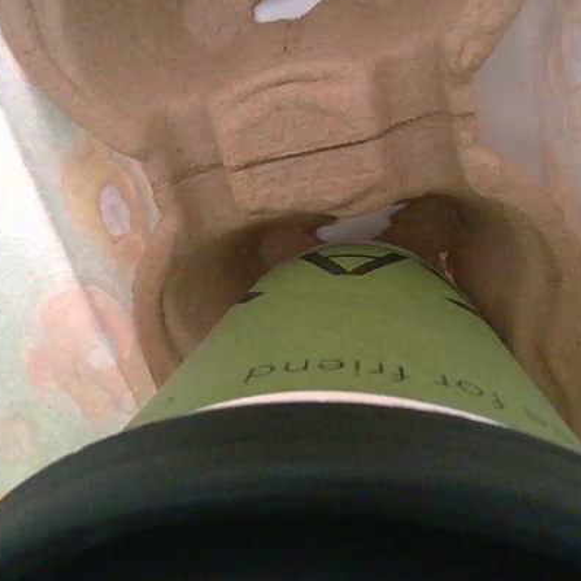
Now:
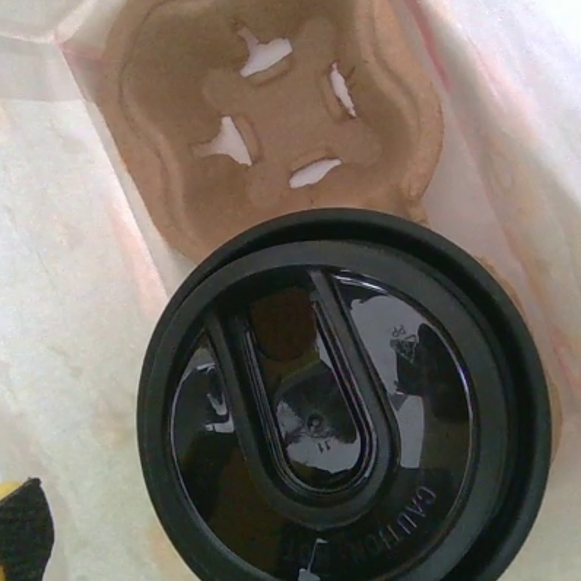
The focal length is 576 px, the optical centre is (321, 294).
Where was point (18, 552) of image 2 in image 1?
on the gripper
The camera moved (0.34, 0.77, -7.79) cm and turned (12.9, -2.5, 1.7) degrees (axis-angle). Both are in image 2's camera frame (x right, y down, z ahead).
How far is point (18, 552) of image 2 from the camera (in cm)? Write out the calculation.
In image 1: it moves with the camera, so can't triangulate
Depth by eye ~ 8.6 cm
